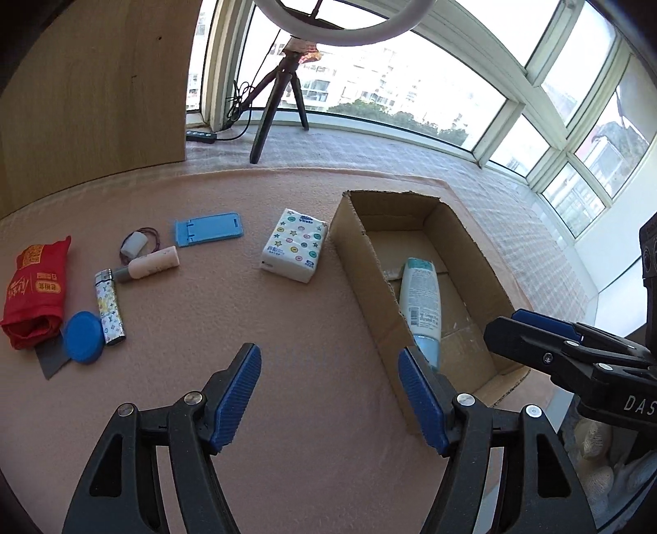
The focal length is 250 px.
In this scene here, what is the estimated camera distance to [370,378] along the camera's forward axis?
0.223 m

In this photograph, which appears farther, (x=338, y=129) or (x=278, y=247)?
(x=338, y=129)

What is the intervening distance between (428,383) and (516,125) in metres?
1.185

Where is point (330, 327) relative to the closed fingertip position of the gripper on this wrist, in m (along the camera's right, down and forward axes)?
(0.001, 0.011, 0.110)

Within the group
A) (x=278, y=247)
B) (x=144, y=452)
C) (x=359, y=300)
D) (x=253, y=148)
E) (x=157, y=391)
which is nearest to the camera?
(x=144, y=452)

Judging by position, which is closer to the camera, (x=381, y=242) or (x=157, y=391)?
(x=157, y=391)

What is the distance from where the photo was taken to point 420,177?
0.488 metres

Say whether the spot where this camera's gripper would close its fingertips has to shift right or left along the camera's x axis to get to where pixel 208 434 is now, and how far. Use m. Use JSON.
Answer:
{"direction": "left", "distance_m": 0.035}

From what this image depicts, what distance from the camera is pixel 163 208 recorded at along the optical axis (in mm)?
255

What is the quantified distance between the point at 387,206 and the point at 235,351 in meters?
0.242

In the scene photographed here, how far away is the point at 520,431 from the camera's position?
0.051 meters

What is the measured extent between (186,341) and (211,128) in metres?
0.406

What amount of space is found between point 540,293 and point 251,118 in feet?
2.406

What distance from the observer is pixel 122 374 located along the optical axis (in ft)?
0.497

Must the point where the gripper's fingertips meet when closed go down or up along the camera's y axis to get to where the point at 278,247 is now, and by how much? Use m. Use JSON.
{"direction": "up", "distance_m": 0.066}

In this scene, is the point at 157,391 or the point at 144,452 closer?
the point at 144,452

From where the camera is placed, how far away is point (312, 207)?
0.328m

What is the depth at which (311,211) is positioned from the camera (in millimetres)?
323

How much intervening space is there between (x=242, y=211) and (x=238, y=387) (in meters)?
0.251

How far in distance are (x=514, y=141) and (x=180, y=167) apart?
4.087 feet

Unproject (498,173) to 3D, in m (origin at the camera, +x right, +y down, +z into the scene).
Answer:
(0.760, -0.482, 0.877)

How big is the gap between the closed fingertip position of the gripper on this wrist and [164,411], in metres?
0.088

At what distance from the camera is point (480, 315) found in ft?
0.949

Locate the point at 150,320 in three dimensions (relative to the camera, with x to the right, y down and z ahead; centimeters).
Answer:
(-16.4, 3.7, 18.6)

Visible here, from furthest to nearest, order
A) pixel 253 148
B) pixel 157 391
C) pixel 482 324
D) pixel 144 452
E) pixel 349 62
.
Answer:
pixel 349 62 > pixel 253 148 > pixel 482 324 > pixel 157 391 > pixel 144 452

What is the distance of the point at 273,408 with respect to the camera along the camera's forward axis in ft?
0.604

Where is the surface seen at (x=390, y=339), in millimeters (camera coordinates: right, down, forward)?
(54, 53, 215)
